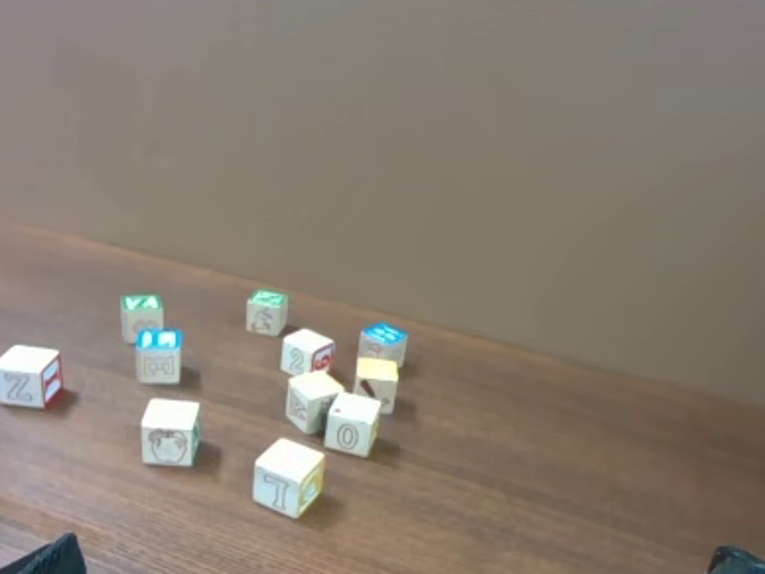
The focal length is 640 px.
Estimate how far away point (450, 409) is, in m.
0.501
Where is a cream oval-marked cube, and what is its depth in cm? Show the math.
Pixel: (353, 411)
Edge pixels: (345, 452), (359, 397)
Size in pixels = √((359 - 345)² + (452 - 397)²) = 57 px
Real size ≈ 3.8 cm
Distance from the camera = focal length · real size / size in pixels = 640 · 3.8 / 57 = 42.7 cm
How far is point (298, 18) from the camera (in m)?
0.570
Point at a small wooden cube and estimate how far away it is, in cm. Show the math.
Pixel: (288, 484)
Edge pixels: (255, 464), (321, 490)
Size in pixels = √((321 - 255)² + (490 - 464)²) = 71 px
Real size ≈ 4.1 cm
Distance from the camera = focal length · real size / size in pixels = 640 · 4.1 / 71 = 37.0 cm
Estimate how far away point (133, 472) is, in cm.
38.0
